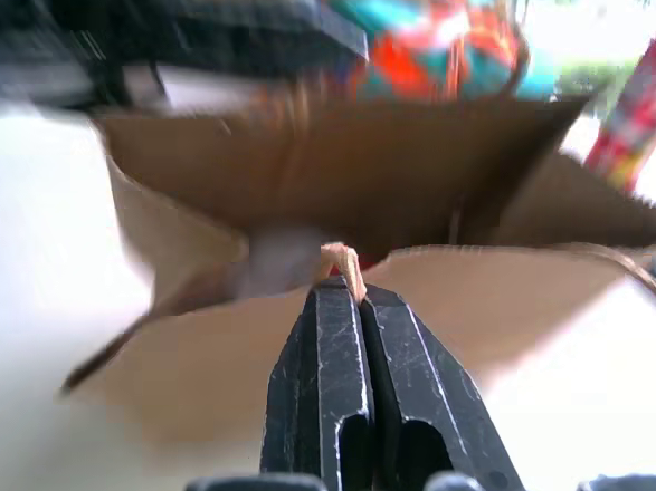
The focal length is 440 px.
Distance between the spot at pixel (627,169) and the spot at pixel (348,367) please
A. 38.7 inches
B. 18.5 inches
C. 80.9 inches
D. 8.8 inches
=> B
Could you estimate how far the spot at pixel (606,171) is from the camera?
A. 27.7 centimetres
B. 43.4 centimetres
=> B
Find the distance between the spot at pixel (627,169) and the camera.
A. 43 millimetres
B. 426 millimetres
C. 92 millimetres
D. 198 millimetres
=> B
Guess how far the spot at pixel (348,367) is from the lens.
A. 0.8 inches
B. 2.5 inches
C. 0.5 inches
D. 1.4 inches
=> B
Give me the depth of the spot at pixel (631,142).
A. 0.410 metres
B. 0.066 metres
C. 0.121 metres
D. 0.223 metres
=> A
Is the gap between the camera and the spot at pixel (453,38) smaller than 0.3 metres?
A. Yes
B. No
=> B
